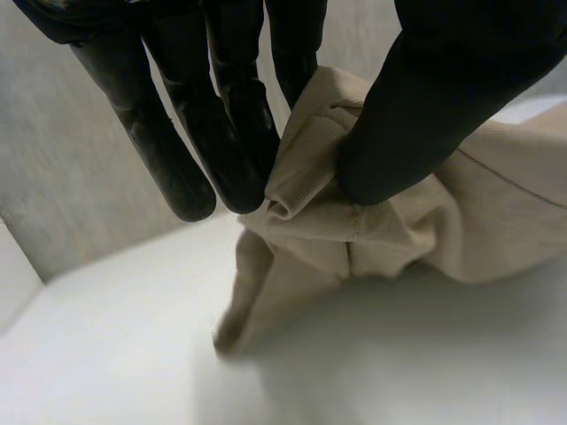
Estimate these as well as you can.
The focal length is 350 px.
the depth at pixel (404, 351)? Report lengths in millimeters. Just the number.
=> 260
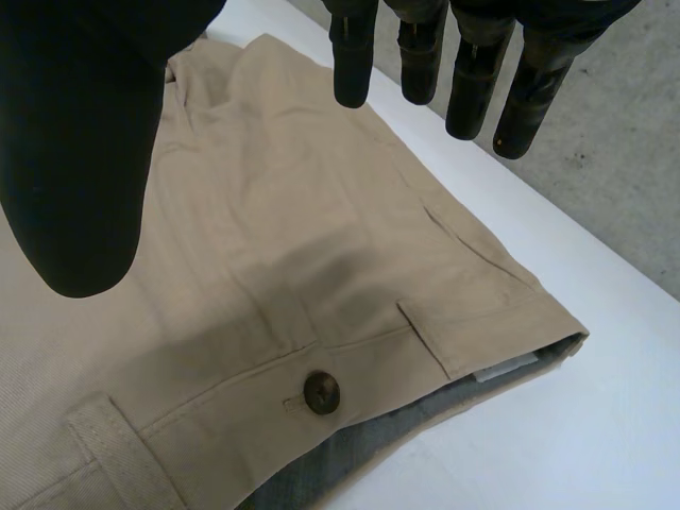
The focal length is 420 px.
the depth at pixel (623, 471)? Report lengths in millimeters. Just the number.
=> 263
